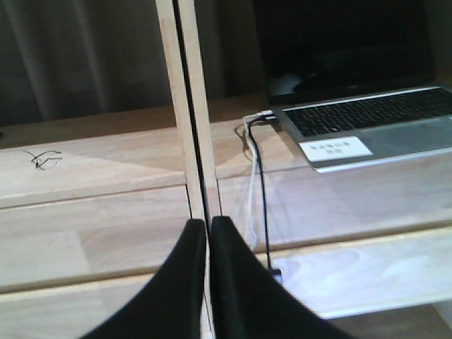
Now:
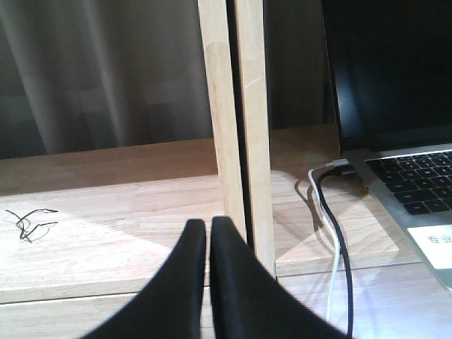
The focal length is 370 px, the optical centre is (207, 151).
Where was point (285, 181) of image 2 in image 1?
[228, 127]
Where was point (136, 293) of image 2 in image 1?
[122, 192]
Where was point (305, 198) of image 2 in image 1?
[241, 135]
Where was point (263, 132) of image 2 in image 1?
[199, 76]
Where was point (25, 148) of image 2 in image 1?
[25, 120]
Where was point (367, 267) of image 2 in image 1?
[274, 170]
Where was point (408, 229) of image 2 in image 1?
[299, 143]
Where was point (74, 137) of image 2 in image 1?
[67, 110]
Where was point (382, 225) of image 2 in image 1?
[287, 145]
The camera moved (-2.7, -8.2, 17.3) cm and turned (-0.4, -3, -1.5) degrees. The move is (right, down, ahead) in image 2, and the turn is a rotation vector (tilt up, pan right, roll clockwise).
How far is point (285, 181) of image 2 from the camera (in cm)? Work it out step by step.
Match in image 1: (228, 127)
Lens distortion: small
With the camera's turn undone = (228, 127) rotated by (0.4, 3, 1.5) degrees = (248, 125)
Shift in y = 125 - 181 = -56 px
Pixels from centre = 125 - 151 = -26 px
Depth = (focal length · move down - pixels from centre · move ahead) / shift = (370 · (-8.2) - (-26) · 17.3) / (-56) = (-3034 - (-449.8)) / (-56) = -2584.2 / (-56) = 46.1 cm
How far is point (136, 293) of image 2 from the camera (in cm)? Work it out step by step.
Match in image 1: (122, 192)
Lens distortion: small
With the camera's turn undone = (122, 192) rotated by (0.4, 3, 1.5) degrees = (141, 187)
Shift in y = 187 - 293 = -106 px
Pixels from centre = 187 - 151 = 36 px
Depth = (focal length · move down - pixels from centre · move ahead) / shift = (370 · (-8.2) - 36 · 17.3) / (-106) = (-3034 - 622.8) / (-106) = -3656.8 / (-106) = 34.5 cm
